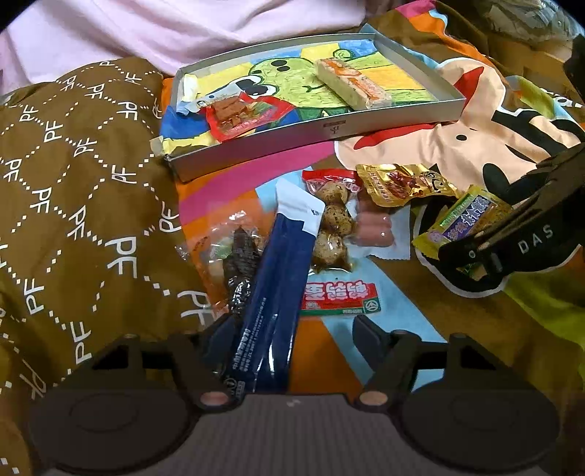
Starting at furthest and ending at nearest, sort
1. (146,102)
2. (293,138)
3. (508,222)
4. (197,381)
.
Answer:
1. (146,102)
2. (293,138)
3. (508,222)
4. (197,381)

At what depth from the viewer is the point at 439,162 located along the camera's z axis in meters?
0.257

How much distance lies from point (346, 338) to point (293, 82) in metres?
0.334

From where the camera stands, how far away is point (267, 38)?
388mm

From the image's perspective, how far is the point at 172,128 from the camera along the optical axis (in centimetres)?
25.7

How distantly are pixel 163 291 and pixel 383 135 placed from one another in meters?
0.264

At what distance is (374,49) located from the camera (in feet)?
1.184

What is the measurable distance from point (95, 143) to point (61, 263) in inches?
5.22

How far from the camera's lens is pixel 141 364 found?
2.78 inches

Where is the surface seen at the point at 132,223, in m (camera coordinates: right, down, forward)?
(-0.123, -0.023, 0.179)

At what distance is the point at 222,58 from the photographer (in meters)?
0.346

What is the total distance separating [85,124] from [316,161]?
0.267 m

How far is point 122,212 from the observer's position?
0.590 ft

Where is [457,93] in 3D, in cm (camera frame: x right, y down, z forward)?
(20.5, -20.2, 25.1)

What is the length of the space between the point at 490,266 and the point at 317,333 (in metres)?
0.114

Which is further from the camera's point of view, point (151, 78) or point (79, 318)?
point (151, 78)

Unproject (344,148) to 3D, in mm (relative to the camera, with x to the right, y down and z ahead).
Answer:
(53, -112, 270)

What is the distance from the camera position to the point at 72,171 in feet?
0.639

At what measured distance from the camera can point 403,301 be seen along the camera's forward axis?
0.177 metres

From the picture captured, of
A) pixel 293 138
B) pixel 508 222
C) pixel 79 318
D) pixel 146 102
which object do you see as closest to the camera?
pixel 508 222

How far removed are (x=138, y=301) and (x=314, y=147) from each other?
0.217 metres

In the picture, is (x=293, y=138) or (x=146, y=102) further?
(x=146, y=102)

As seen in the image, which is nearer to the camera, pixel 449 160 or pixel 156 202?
pixel 156 202
